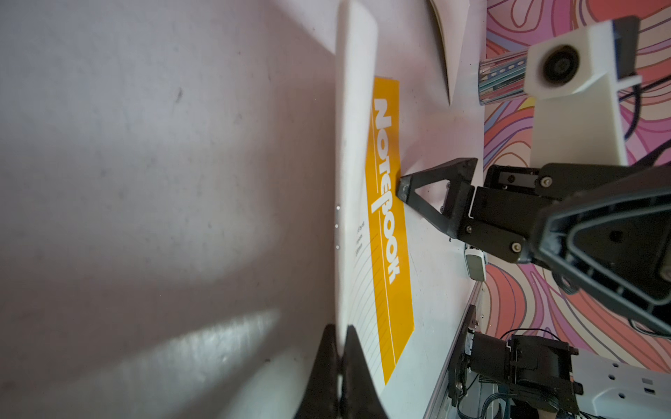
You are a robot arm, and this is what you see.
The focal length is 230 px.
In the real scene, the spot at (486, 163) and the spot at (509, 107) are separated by 14 centimeters, point to point.
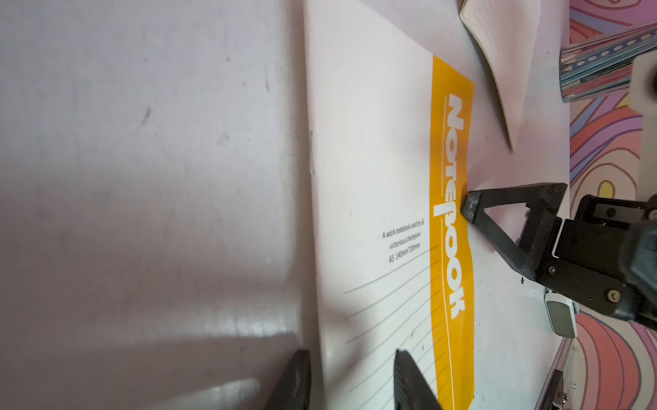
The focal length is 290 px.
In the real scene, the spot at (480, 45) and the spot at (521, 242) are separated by 13 centimeters, point to point.
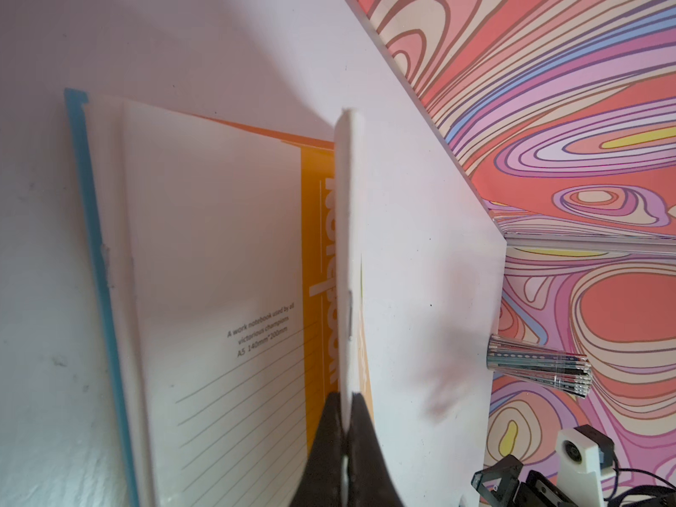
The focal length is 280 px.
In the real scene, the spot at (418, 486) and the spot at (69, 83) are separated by 51 centimeters, point to point.
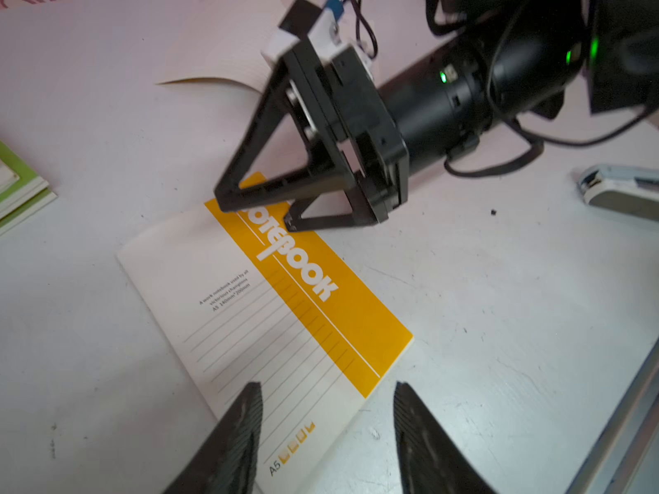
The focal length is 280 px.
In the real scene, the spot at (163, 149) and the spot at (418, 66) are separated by 24 centimeters, point to point.
